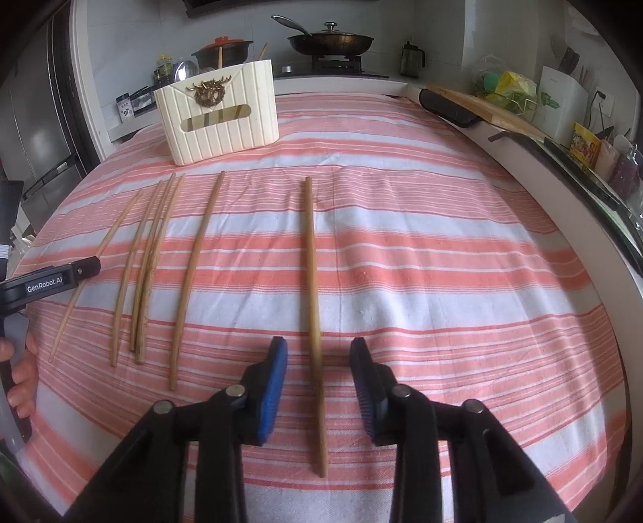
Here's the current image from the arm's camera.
The z-distance from the camera to the spot at pixel [488, 130] is 27 cm.
From the spot at pixel [324, 67] to the spot at pixel [312, 340] it is 96 cm.
In camera coordinates, the spot at pixel [312, 340] has a depth of 13 cm.
